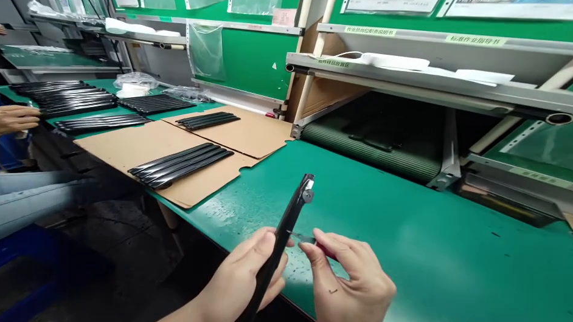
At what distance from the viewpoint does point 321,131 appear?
659 mm

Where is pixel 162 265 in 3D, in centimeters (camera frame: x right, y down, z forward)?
(-66.2, 72.8, 109.9)

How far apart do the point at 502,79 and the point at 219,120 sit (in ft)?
2.651

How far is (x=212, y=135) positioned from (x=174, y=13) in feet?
2.578

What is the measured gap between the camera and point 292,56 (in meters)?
0.513

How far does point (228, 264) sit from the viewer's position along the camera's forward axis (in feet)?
0.695

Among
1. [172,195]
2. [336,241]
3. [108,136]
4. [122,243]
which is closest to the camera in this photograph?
[336,241]

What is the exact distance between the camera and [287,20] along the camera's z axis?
1.925 feet

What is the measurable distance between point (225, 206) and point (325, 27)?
718 mm

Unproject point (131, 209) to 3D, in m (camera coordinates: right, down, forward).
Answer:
(-1.082, 0.436, 1.366)

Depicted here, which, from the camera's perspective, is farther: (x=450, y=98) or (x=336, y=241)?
(x=450, y=98)

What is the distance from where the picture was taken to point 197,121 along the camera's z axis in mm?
718

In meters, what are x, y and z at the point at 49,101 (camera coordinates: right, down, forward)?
(-1.001, -0.332, 0.734)

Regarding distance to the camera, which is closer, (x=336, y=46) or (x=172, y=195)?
(x=172, y=195)

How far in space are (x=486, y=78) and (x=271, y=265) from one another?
0.559m

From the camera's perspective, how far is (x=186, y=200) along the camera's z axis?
1.355 feet

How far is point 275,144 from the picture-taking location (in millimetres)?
663

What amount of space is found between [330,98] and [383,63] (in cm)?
33.9

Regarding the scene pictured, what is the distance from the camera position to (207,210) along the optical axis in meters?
0.410

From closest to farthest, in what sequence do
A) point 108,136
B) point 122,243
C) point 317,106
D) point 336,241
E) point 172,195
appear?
1. point 336,241
2. point 172,195
3. point 108,136
4. point 317,106
5. point 122,243

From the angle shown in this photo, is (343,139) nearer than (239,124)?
Yes

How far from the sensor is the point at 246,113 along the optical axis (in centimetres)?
89.0

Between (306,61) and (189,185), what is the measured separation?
1.750 ft
